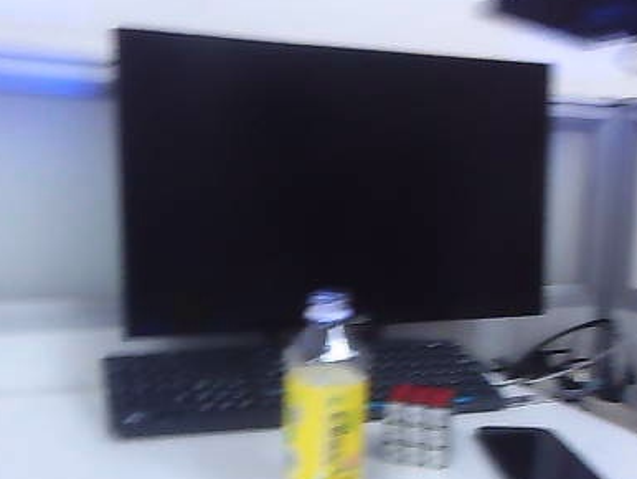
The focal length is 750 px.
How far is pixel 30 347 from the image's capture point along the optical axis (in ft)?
2.830

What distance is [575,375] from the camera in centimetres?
106.2

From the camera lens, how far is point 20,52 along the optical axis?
0.827 meters

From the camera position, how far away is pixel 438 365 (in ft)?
2.987

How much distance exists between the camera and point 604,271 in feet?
3.931

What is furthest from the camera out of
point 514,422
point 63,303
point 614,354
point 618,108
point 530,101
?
point 618,108

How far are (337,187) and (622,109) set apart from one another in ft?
1.785

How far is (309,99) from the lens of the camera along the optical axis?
865 millimetres

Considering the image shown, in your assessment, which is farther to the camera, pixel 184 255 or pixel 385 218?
pixel 385 218

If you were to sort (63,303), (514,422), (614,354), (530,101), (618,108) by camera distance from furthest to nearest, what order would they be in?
(618,108) > (614,354) > (530,101) > (63,303) > (514,422)

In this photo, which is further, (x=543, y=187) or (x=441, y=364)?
(x=543, y=187)

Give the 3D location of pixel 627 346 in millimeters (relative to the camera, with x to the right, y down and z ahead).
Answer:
(444, 153, 1071)

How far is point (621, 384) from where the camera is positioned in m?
1.026

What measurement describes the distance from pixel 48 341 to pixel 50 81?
0.294 metres

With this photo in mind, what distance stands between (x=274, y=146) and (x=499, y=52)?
0.427 metres

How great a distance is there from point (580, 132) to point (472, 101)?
0.336 m

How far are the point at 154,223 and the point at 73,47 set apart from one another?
23.3cm

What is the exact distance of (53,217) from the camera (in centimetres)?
87.5

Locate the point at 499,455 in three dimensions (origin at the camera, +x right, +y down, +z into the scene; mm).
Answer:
(170, 203, 697)

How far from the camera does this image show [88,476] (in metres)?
0.636

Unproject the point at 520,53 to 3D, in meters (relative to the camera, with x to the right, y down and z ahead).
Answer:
(0.296, -0.271, 1.116)

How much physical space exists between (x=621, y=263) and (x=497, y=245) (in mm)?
326

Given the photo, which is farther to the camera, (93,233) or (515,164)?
(515,164)
